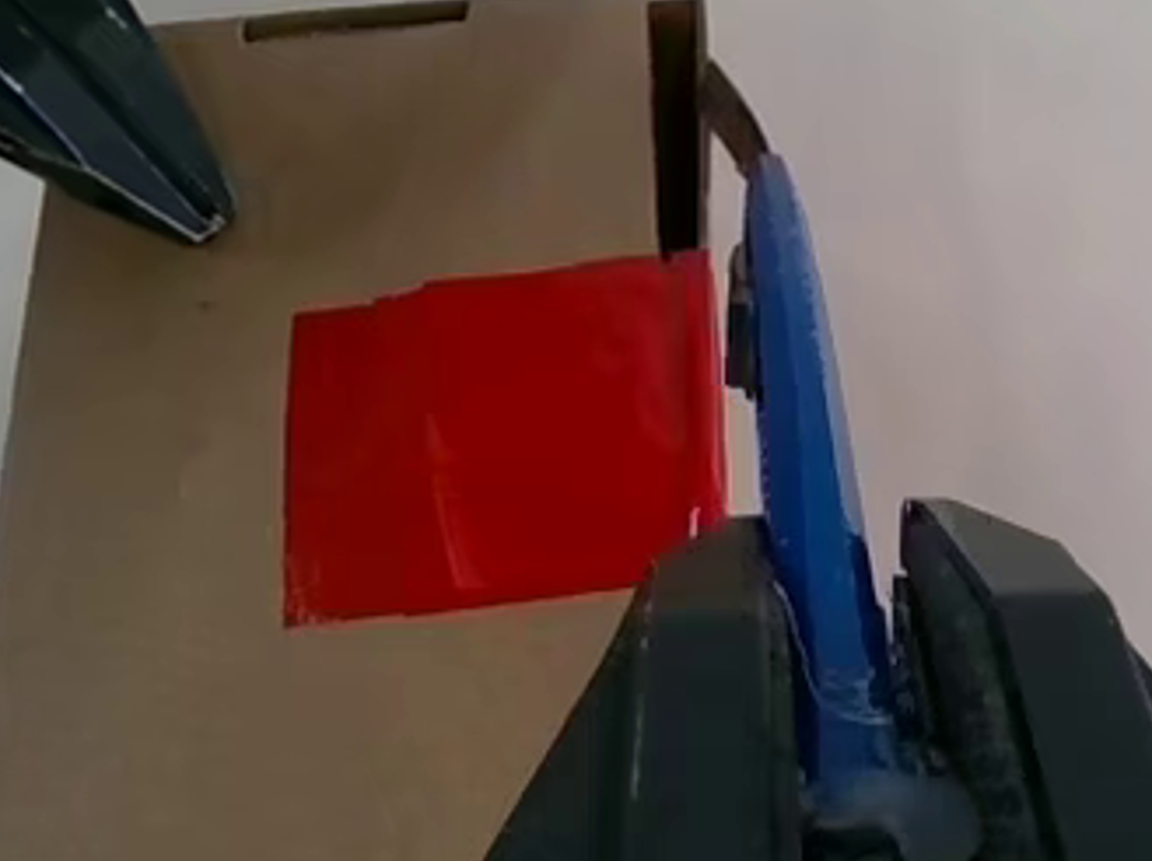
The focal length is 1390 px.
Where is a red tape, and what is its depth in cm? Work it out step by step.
Position in the image: (498, 439)
Edge pixels: (287, 466), (718, 412)
Size in the image = sqrt((718 - 287)^2 + (466 - 412)^2) = 434 px
Actual size ≈ 4.9 cm
Distance = focal length * actual size / size in the image = 1390 * 4.9 / 434 = 15.7 cm
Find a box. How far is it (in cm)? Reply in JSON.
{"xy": [351, 460], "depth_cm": 15.7}
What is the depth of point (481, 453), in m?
0.156
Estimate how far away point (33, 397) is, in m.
0.164
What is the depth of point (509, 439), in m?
0.157
